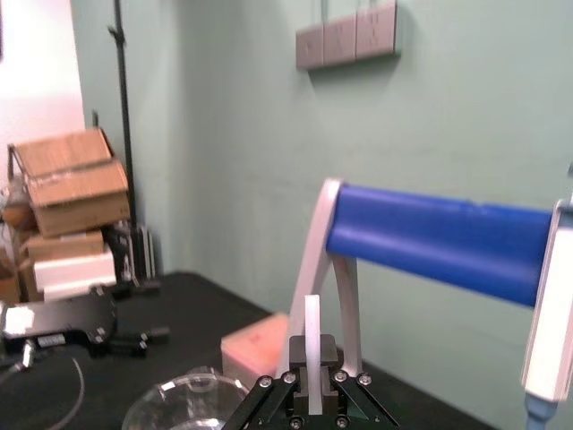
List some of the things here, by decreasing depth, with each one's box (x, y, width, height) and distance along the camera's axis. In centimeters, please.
cardboard box: [0, 276, 20, 29]; 192.0 cm
cardboard box: [18, 259, 26, 43]; 170.5 cm
cardboard box: [12, 129, 118, 108]; 154.4 cm
white box: [34, 247, 82, 54]; 151.1 cm
cardboard box: [20, 230, 84, 33]; 151.1 cm
black tripod stand: [92, 0, 64, 286]; 115.2 cm
wall switch box: [295, 25, 29, 44]; 79.6 cm
wall switch box: [324, 14, 32, 51]; 73.5 cm
wall switch box: [356, 0, 42, 58]; 67.2 cm
pink box: [221, 314, 67, 75]; 44.4 cm
clear glass bowl: [122, 367, 126, 63]; 29.8 cm

